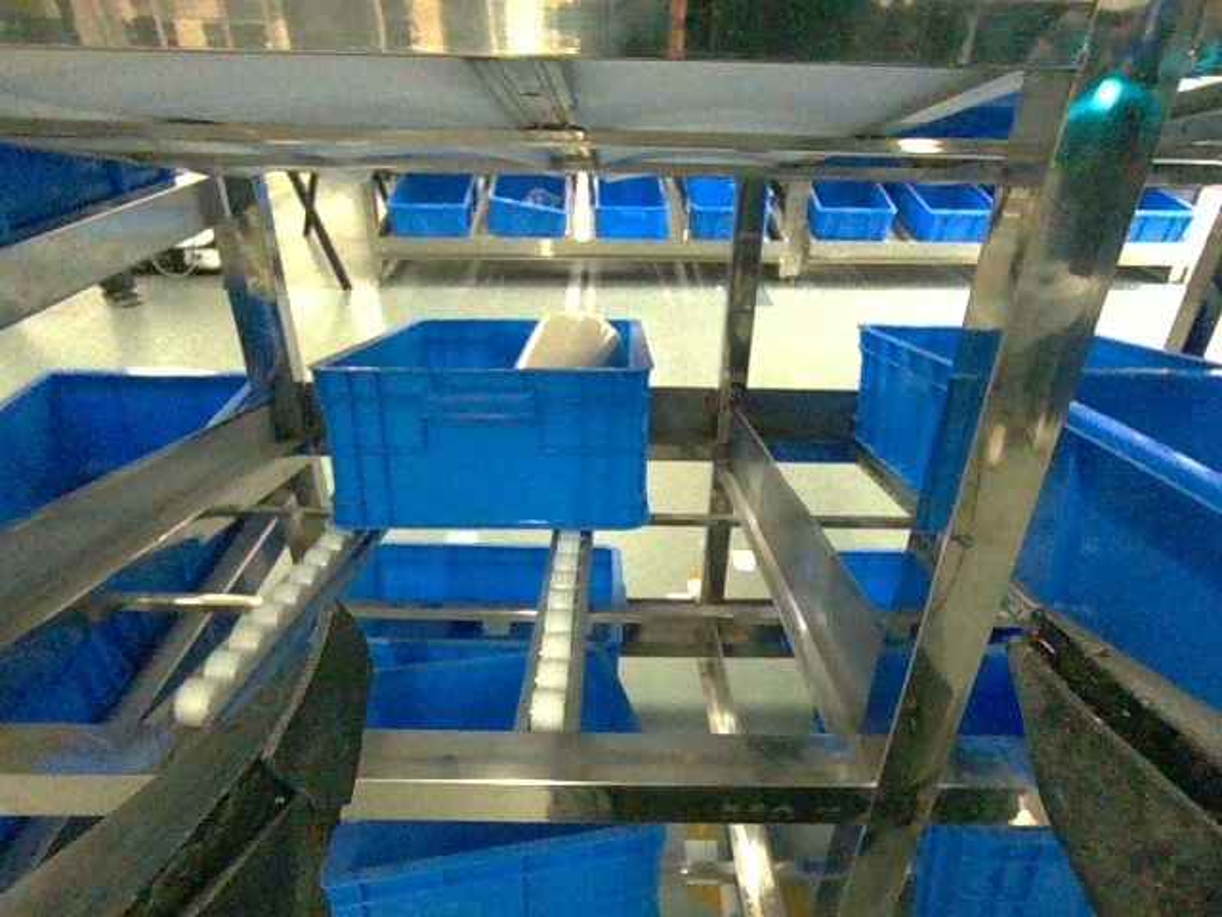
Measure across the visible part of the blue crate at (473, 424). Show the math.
True span ≈ 30.1 cm
Edge pixels: (327, 424), (646, 424)
Span in pixels = 646 - 327 = 319 px
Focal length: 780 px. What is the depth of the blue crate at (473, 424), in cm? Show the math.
Distance from the camera = focal length · true span / span in pixels = 780 · 30.1 / 319 = 73.6 cm
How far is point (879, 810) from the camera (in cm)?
46.2
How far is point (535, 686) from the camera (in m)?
0.553
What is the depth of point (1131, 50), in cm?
26.3
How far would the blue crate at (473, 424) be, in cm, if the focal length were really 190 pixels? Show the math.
Distance from the camera = focal length · true span / span in pixels = 190 · 30.1 / 319 = 17.9 cm
